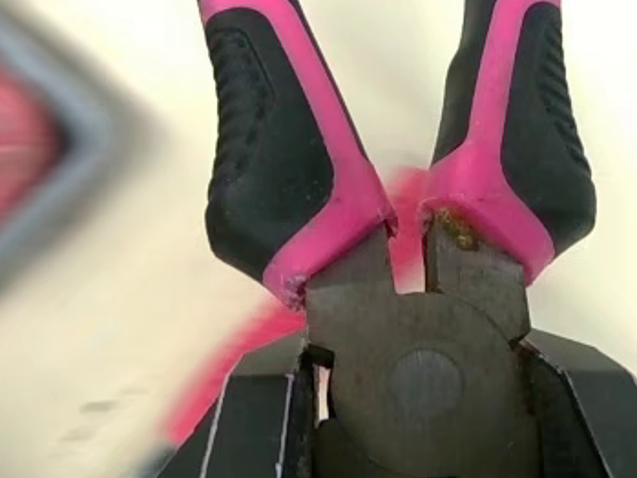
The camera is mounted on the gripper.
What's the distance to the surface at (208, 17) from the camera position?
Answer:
9 cm
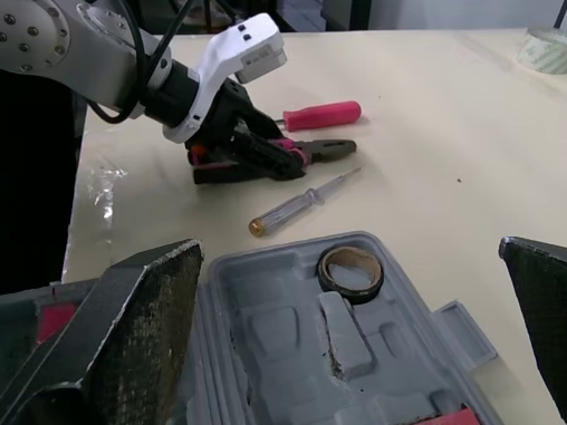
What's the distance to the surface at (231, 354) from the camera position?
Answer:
24 cm
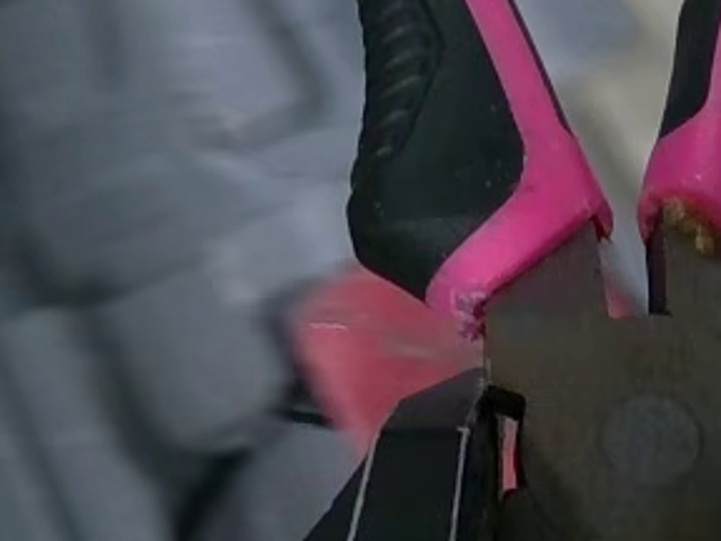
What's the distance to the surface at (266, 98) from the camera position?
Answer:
23 cm
